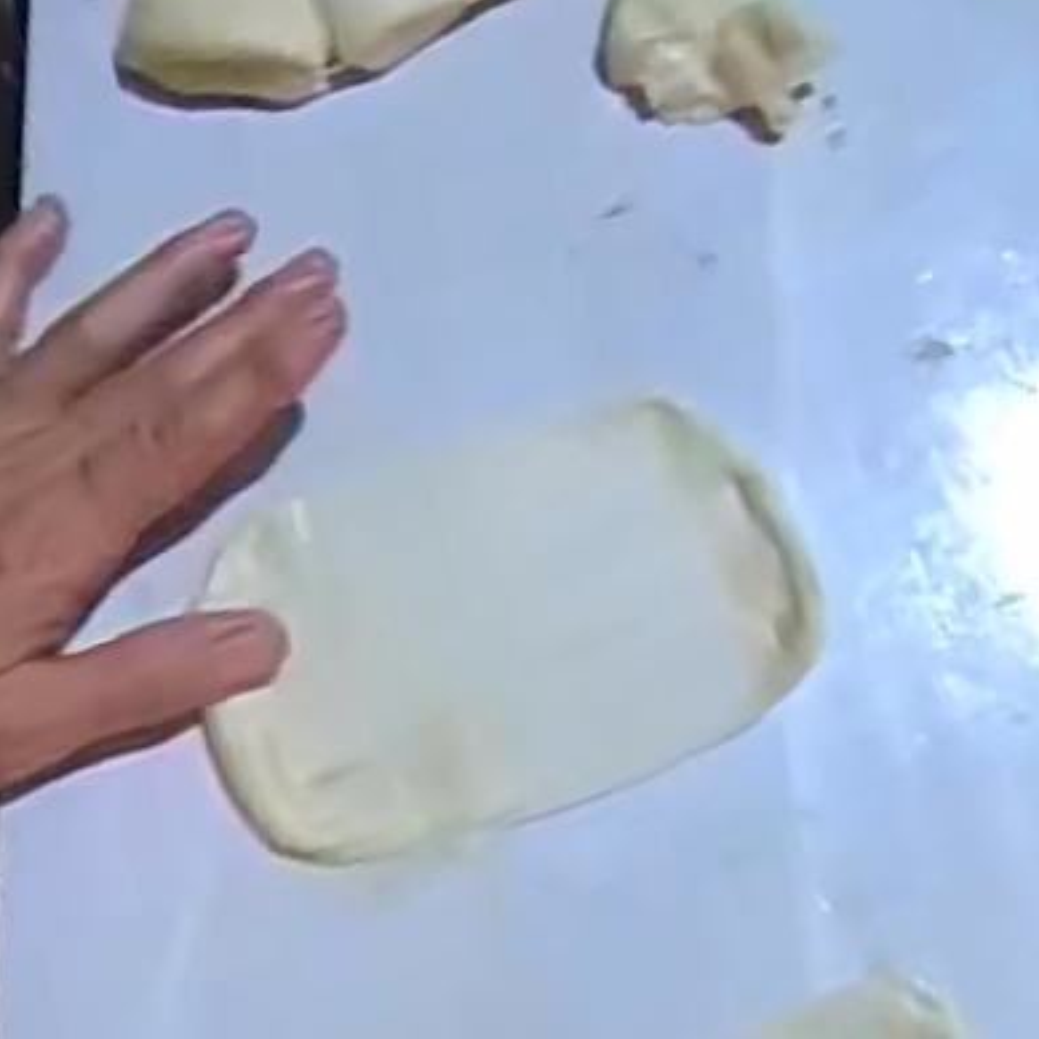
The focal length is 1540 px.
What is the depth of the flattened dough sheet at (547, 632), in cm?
36.9
